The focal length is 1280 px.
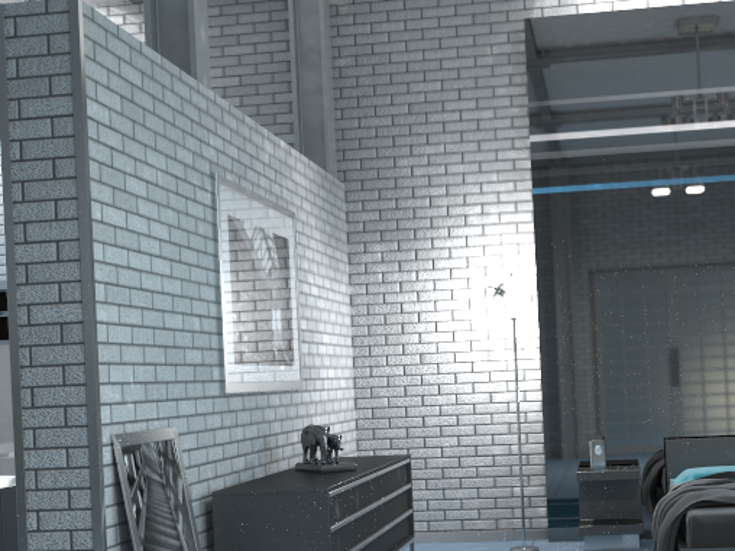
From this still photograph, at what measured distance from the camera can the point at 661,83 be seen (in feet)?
27.8

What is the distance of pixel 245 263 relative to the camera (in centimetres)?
635

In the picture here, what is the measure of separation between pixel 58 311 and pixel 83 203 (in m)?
0.39

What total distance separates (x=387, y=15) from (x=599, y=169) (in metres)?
1.84

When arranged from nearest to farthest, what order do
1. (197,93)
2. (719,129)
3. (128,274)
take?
(128,274) < (197,93) < (719,129)

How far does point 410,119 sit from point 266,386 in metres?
2.98

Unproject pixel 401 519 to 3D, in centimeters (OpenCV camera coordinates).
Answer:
(19, 137, 713)

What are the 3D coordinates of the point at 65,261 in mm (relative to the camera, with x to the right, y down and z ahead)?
(-1045, -47, 4521)

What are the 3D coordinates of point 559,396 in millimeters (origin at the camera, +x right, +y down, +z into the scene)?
(1274, 806, 8452)

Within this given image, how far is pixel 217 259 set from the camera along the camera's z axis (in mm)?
5933

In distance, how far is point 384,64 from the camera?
29.5 feet

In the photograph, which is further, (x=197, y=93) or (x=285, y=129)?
(x=285, y=129)

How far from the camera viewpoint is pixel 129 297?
191 inches

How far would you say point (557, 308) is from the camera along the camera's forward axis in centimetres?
850

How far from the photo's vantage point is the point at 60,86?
457 cm

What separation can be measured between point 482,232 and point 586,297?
2.81 ft

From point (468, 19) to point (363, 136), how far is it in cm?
106

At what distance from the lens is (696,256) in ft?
27.4

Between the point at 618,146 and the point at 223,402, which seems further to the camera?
the point at 618,146

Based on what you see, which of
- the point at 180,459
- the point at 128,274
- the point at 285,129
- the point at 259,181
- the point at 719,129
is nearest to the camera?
the point at 128,274

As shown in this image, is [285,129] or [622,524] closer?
[622,524]

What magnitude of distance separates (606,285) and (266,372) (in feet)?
9.27

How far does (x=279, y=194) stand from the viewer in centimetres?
719
